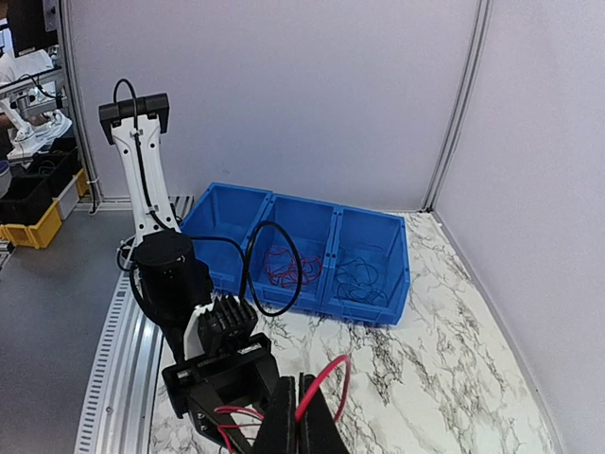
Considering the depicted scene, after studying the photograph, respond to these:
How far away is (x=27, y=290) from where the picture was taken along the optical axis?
22.27 inches

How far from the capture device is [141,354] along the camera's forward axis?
51.0cm

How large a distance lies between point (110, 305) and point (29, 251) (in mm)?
344

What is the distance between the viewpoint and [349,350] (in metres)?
0.561

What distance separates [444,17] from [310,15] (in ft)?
1.129

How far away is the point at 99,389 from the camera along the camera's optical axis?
44.0 centimetres

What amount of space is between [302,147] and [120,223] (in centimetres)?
52.7

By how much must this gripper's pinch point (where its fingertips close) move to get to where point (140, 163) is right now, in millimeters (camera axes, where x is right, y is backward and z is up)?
(-184, -260, 125)

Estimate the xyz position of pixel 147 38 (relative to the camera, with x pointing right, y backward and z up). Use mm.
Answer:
(-346, -630, 439)

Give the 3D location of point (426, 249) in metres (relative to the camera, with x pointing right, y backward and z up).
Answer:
(0.345, -0.804, -0.064)

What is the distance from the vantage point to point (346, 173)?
2.987 ft

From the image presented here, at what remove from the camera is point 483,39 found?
2.126 feet

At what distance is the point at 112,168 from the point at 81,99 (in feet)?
0.706

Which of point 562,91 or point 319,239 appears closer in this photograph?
point 562,91

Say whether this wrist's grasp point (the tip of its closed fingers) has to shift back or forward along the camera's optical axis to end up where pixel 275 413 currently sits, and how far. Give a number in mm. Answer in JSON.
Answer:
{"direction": "back", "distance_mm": 23}

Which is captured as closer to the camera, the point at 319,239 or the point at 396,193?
the point at 319,239

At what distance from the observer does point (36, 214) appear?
63.2cm

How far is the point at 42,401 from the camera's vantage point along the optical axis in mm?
391

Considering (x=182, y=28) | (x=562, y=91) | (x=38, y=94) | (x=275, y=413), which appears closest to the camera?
(x=275, y=413)

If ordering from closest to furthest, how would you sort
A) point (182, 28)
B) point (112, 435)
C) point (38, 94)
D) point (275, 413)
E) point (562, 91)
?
1. point (275, 413)
2. point (112, 435)
3. point (562, 91)
4. point (182, 28)
5. point (38, 94)

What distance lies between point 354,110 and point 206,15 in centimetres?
43.7

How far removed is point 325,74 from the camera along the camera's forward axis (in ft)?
2.410

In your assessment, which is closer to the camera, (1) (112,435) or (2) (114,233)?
(1) (112,435)

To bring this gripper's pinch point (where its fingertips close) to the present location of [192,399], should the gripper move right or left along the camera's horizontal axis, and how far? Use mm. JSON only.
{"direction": "left", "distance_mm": 79}

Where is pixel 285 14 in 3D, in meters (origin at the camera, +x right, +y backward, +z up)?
(-0.022, -0.638, 0.477)

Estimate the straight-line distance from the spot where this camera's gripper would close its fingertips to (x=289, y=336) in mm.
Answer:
506

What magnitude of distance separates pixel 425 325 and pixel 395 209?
0.471m
